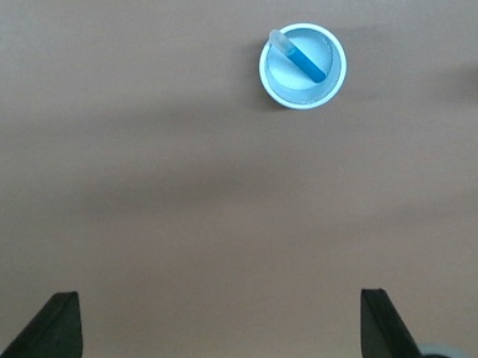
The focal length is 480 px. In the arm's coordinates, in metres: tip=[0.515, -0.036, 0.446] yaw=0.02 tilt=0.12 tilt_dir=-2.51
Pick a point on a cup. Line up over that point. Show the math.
Cup: at (333, 84)
Where the gripper would land: (275, 105)
Gap right in the picture ≈ 0.066 m
Gap up in the picture ≈ 0.036 m
Picture right, in the arm's axes = (cos(yaw), sin(yaw)) = (cos(0.02), sin(0.02)) = (1.000, 0.020)
Picture up, in the arm's axes = (-sin(yaw), cos(yaw)) = (-0.020, 1.000)
Move = gap right · picture right + gap up · picture up = 0.066 · (1.000, 0.020) + 0.036 · (-0.020, 1.000) = (0.065, 0.037) m
Goal = tip + move = (0.515, -0.036) + (0.065, 0.037) = (0.580, 0.001) m
Distance to move = √(0.065² + 0.037²) = 0.075 m
Lined up already (within 0.02 m)? 0.075 ≥ 0.02, so no
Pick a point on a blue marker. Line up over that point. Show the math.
Blue marker: at (301, 59)
Where the gripper would land: (275, 105)
Gap right in the picture ≈ 0.032 m
Gap up in the picture ≈ 0.059 m
Picture right, in the arm's axes = (cos(yaw), sin(yaw)) = (cos(0.02), sin(0.02)) = (1.000, 0.020)
Picture up, in the arm's axes = (-sin(yaw), cos(yaw)) = (-0.020, 1.000)
Move = gap right · picture right + gap up · picture up = 0.032 · (1.000, 0.020) + 0.059 · (-0.020, 1.000) = (0.031, 0.060) m
Goal = tip + move = (0.515, -0.036) + (0.031, 0.060) = (0.546, 0.024) m
Distance to move = √(0.031² + 0.060²) = 0.068 m
Lined up already (within 0.02 m)? 0.068 ≥ 0.02, so no
